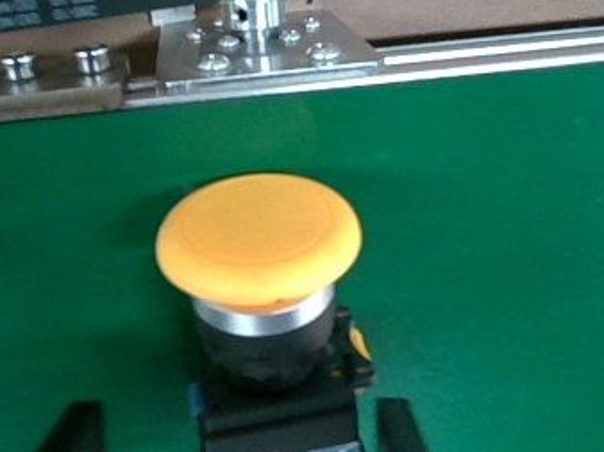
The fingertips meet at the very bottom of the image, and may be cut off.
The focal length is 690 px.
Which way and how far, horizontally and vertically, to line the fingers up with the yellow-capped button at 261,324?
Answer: 6 mm to the right; 34 mm up
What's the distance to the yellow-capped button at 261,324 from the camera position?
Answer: about 138 mm
